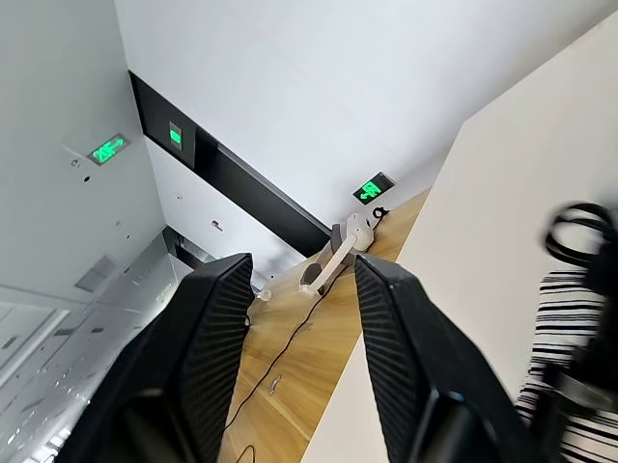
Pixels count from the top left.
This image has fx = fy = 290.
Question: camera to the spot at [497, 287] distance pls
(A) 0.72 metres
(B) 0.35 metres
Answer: B

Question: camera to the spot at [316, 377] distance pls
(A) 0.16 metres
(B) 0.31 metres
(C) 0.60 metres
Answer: C

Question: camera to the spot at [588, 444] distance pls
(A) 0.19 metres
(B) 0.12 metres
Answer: A

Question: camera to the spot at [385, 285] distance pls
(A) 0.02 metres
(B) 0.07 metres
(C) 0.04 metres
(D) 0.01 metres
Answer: B

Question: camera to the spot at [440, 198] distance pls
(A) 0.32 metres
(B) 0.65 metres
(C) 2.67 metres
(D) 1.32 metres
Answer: B

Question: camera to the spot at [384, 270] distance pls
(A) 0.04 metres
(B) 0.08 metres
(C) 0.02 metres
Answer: B

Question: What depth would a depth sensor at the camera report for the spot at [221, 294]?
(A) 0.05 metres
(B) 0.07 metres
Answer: B

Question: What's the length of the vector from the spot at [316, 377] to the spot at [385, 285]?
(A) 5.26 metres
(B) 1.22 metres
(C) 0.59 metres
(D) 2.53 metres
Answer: C

